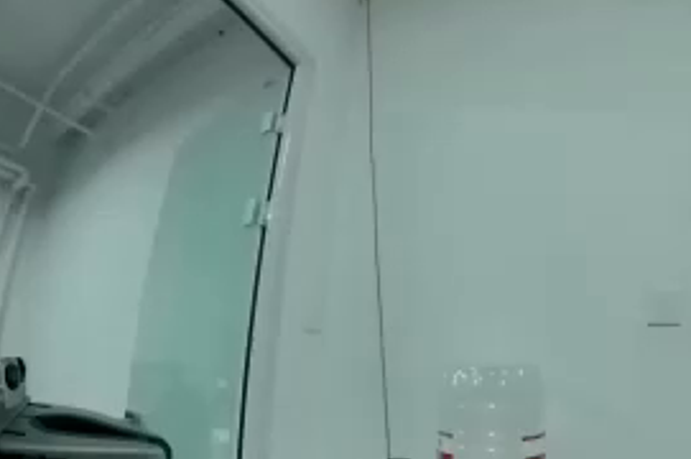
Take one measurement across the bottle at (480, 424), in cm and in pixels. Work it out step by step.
Actual size ≈ 21.6 cm
Opposite edges: (442, 424), (544, 424)
Size in the image = 544 − 442 = 102 px
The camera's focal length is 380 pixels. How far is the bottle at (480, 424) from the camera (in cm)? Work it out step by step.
Depth = focal length × actual size ÷ size in the image = 380 × 21.6 ÷ 102 = 80.5 cm
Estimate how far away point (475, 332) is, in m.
1.048
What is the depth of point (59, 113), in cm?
267.1
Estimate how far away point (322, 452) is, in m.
1.148
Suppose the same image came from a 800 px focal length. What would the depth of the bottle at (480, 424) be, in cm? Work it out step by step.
Depth = focal length × actual size ÷ size in the image = 800 × 21.6 ÷ 102 = 169.4 cm
